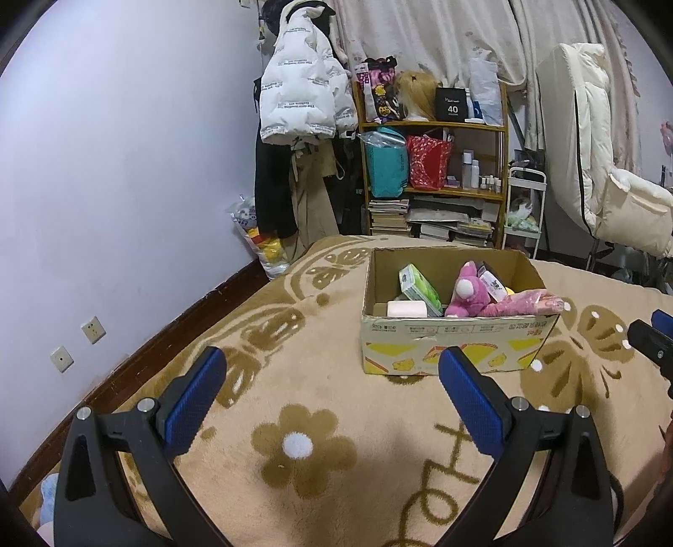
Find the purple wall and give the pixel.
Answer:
(105, 168)

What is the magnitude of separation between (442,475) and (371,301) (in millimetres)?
250

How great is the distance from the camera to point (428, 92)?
35.54 inches

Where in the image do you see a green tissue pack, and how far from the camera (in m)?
(419, 288), 0.337 m

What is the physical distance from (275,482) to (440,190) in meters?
1.218

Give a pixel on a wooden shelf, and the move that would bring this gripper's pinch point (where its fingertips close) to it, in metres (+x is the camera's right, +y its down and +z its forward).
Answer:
(456, 192), offset (0.572, -0.415, 0.937)

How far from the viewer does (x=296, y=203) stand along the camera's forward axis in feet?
3.995

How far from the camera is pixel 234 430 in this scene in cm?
25.7

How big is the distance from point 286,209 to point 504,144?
1.055 m

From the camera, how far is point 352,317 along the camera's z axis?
1.374 ft

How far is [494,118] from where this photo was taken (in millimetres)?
815

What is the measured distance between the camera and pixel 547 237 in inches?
44.13

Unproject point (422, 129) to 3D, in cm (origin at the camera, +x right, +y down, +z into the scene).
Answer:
(41.3, -66.8, 101.6)

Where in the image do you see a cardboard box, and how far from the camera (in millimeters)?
(414,349), 279 millimeters

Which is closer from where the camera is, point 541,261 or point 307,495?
point 307,495

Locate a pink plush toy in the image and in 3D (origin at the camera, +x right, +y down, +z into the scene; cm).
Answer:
(465, 290), at (14.5, 1.8, 25.8)

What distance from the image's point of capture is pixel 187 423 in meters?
0.065

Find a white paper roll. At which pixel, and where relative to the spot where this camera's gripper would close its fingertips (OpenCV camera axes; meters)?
(406, 309), offset (0.090, 0.008, 0.175)

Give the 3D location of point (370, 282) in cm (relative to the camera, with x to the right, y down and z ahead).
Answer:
(4.8, 1.1, 33.0)

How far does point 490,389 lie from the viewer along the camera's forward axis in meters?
0.072

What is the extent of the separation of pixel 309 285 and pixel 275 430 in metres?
0.328

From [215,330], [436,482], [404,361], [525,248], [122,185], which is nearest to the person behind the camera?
[436,482]

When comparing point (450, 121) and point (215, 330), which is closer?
point (215, 330)
